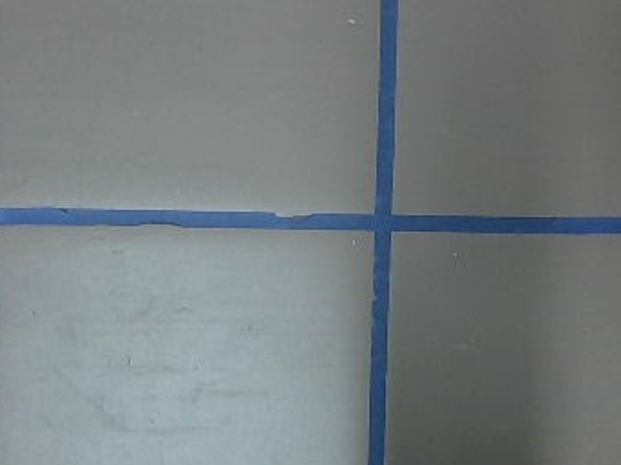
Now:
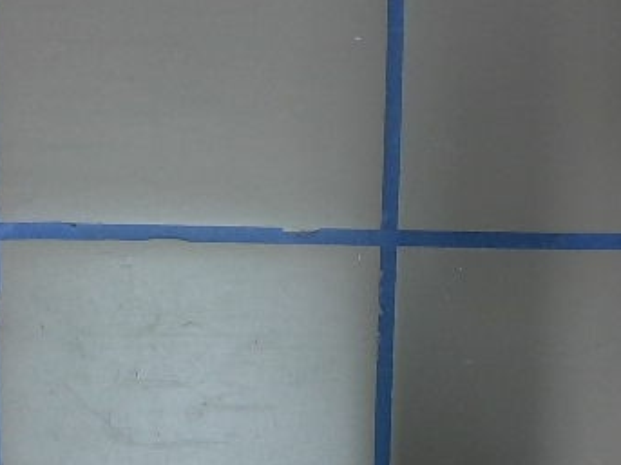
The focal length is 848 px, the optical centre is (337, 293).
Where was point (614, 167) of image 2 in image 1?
[610, 150]
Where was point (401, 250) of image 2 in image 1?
[395, 235]
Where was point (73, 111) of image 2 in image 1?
[63, 95]
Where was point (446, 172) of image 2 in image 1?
[440, 156]
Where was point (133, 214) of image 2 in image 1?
[124, 199]
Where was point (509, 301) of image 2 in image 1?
[504, 286]
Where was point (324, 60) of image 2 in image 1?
[318, 43]
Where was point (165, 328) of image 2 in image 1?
[158, 314]
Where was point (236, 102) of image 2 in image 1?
[228, 85]
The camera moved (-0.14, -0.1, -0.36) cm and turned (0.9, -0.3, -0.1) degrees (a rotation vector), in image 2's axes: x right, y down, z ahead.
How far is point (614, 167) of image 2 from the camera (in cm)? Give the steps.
Match in image 1: (610, 150)
Lens distortion: small
Corrected for the turn = (610, 150) rotated by (-0.9, 0.3, 0.1) degrees = (614, 164)
Parallax in y = 164 − 167 = -3 px, too small to triangulate
Estimated depth ≈ 49.9 cm
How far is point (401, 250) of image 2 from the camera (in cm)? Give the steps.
Match in image 1: (395, 235)
Lens distortion: small
Corrected for the turn = (395, 235) rotated by (-0.9, 0.3, 0.1) degrees = (399, 248)
Parallax in x = 399 − 401 = -2 px, too small to triangulate
Estimated depth ≈ 50.6 cm
